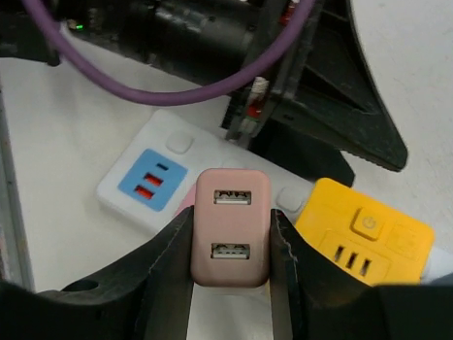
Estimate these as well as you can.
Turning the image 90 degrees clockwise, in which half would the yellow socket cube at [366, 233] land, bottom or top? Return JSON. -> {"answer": "bottom"}
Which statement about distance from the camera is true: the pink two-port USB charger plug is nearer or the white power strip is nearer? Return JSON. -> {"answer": "the pink two-port USB charger plug is nearer"}
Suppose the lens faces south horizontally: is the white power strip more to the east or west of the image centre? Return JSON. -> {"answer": "east"}
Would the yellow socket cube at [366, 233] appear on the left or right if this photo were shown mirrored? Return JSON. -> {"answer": "left"}
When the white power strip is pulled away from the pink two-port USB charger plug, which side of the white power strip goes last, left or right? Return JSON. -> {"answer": "right"}
